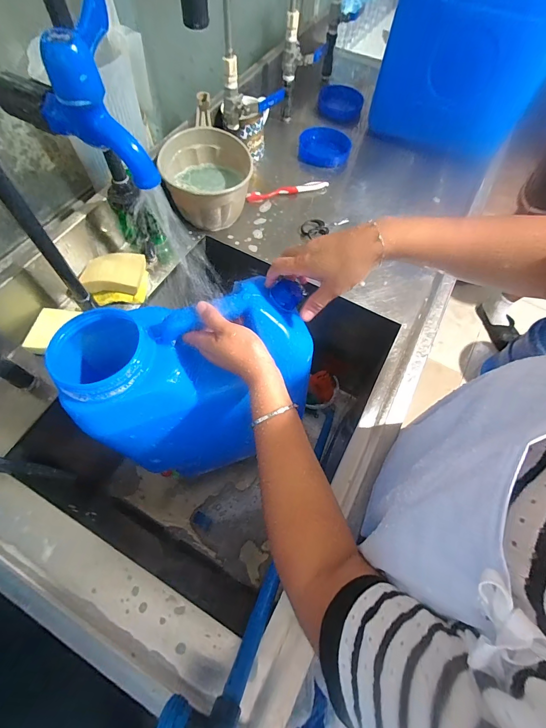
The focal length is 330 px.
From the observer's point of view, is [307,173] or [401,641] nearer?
[401,641]

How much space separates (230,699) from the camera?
12.85 inches

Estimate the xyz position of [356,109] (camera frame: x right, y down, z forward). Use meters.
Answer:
(0.222, -0.675, 0.875)

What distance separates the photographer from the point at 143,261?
606 millimetres

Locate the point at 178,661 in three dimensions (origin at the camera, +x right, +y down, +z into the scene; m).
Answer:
(-0.109, 0.343, 0.381)

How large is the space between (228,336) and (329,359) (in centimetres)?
57.8

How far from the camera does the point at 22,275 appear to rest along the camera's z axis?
0.510 m

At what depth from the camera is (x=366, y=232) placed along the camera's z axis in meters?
0.348

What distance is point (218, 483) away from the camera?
0.808 metres

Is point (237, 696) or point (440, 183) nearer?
point (237, 696)

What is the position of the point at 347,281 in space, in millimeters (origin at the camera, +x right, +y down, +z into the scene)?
(83, -92, 368)

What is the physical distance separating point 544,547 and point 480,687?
0.071m

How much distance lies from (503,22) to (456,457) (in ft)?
2.735

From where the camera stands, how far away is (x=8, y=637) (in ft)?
1.805

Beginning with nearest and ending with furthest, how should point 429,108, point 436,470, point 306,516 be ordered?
point 436,470 < point 306,516 < point 429,108

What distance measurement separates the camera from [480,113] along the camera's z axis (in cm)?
74.8

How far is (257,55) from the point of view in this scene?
0.881m

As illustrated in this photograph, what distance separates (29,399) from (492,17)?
3.450 feet

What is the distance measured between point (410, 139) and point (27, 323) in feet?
3.044

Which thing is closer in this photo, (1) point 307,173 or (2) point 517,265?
(2) point 517,265

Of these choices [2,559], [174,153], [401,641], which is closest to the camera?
[401,641]

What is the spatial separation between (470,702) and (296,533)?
0.158 metres

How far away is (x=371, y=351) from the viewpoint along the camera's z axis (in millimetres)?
909
